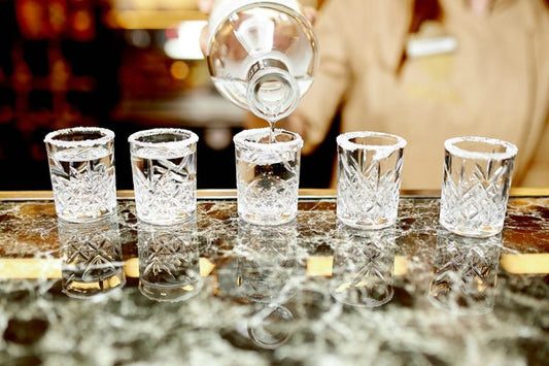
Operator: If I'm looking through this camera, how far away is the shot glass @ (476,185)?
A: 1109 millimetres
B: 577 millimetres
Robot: B
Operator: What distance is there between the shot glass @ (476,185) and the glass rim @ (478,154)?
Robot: 20 millimetres
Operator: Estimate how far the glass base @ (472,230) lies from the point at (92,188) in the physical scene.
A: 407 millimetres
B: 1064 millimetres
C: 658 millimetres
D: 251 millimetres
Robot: D
